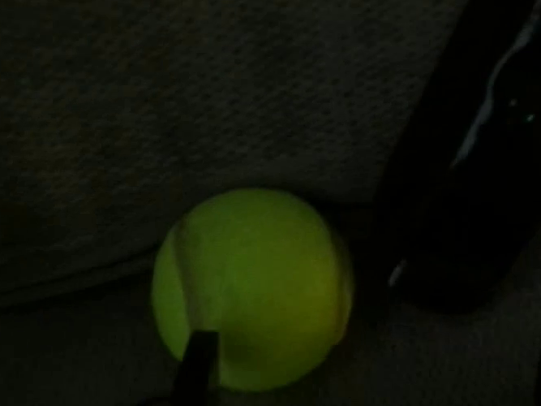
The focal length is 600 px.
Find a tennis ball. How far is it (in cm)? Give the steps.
Location: (261, 278)
Edge pixels: (174, 357), (327, 224)
Size in pixels = √((327 - 174)² + (357 - 224)²) = 203 px
Actual size ≈ 5.8 cm
Depth = focal length · actual size / size in pixels = 600 · 5.8 / 203 = 17.1 cm
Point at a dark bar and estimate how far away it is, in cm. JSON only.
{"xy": [520, 149], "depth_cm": 15.4}
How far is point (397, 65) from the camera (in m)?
0.162
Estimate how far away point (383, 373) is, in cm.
17.6
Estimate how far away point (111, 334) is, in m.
0.212
